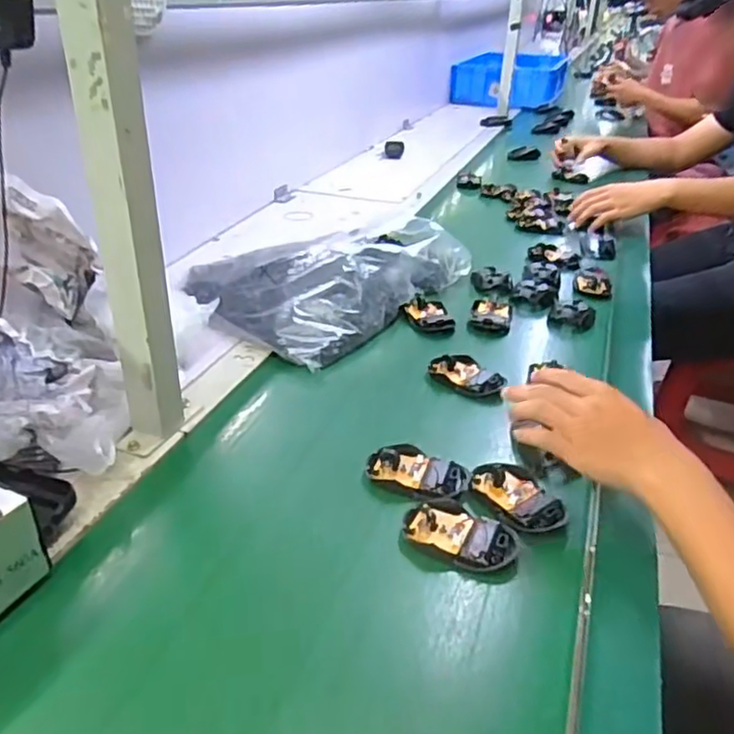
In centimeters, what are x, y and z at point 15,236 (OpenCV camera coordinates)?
(-40.6, -15.1, 75.0)

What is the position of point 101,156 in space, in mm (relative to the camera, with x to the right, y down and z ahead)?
(-213, -169, 521)

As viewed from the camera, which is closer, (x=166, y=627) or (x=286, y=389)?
(x=166, y=627)

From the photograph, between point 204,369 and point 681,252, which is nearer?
point 204,369

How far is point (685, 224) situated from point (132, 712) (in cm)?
273.8

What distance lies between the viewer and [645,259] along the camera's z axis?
1.126 metres

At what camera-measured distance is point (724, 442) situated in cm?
195.2

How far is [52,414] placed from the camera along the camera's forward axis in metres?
0.631

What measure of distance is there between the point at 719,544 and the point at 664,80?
8.195 ft

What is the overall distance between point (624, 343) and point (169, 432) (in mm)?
586

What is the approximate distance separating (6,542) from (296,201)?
42.20 inches

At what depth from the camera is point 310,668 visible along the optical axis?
1.523ft

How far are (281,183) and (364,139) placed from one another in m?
0.495

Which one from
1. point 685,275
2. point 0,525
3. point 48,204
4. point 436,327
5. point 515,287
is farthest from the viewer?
point 685,275

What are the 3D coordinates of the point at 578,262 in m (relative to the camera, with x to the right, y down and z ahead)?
(0.369, -0.181, 1.129)

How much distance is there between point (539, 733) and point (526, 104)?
8.802 ft

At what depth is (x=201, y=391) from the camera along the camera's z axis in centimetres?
75.0

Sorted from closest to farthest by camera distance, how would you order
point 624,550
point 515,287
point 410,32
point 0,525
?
point 0,525
point 624,550
point 515,287
point 410,32

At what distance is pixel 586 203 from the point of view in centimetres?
129.6

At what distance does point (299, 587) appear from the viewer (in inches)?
20.66

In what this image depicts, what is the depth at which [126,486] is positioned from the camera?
1.967ft

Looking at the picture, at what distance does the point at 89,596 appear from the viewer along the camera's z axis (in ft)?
1.623

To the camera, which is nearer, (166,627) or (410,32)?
(166,627)
